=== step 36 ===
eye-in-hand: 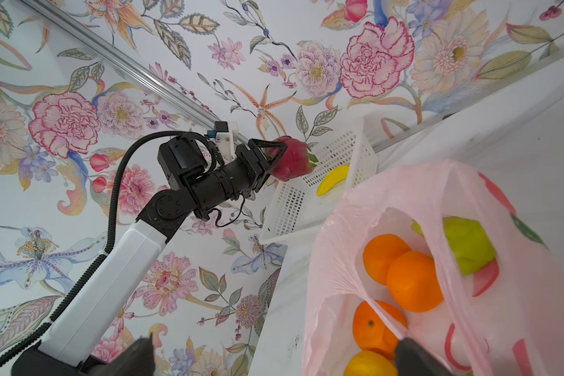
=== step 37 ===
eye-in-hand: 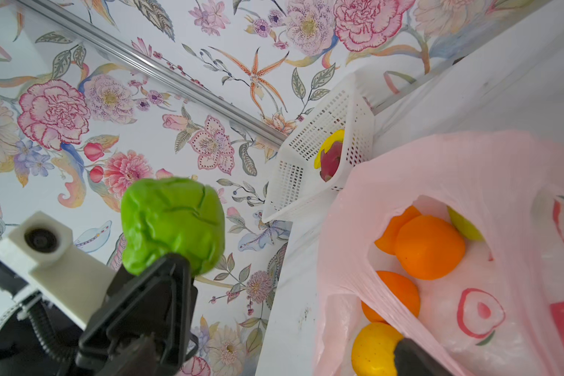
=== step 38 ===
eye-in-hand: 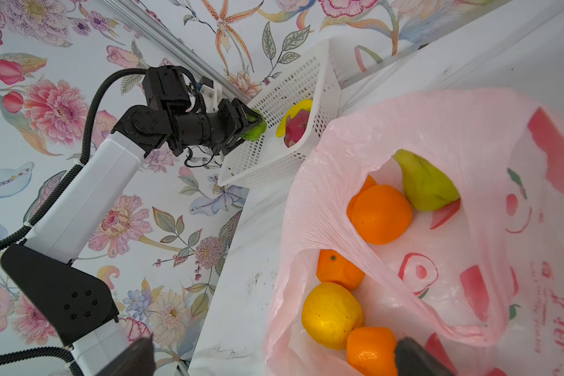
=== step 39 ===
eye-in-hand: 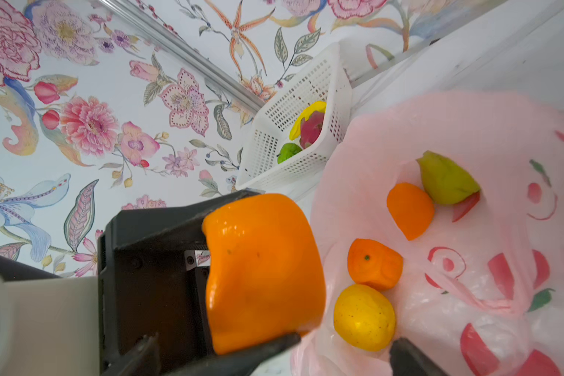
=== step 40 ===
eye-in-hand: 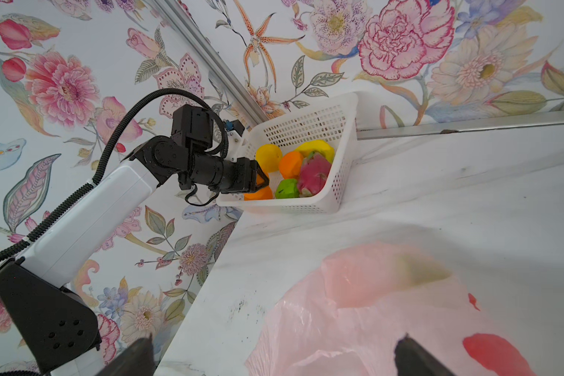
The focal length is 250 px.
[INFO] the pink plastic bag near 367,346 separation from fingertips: 14.8 cm
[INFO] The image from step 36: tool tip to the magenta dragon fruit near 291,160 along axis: 43.7 cm
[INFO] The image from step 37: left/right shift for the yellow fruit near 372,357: right: 11.9 cm
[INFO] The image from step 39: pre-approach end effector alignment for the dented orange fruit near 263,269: left: 0.4 cm / up: 2.9 cm
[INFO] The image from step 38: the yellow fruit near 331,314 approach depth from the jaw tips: 16.2 cm
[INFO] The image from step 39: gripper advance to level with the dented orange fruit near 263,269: 1.2 cm
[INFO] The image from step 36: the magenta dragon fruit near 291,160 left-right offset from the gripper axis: right: 3.6 cm
